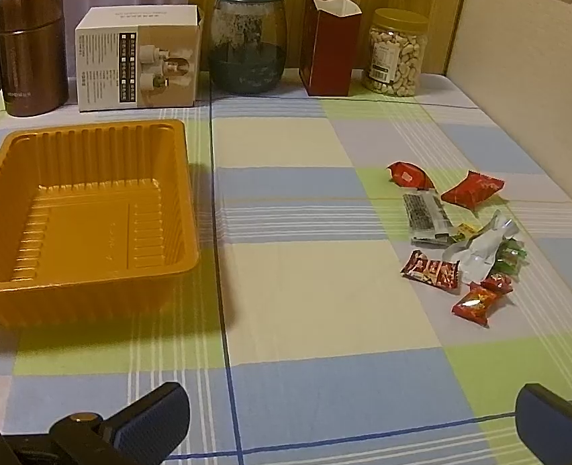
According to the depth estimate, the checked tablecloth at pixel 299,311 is 42.0 centimeters from the camera.
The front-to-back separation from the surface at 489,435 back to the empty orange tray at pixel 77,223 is 17.6 centimeters.
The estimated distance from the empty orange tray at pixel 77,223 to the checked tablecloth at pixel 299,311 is 25.5 centimeters.
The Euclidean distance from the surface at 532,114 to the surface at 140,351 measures 63.7 centimeters.
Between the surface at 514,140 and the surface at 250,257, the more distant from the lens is the surface at 514,140.
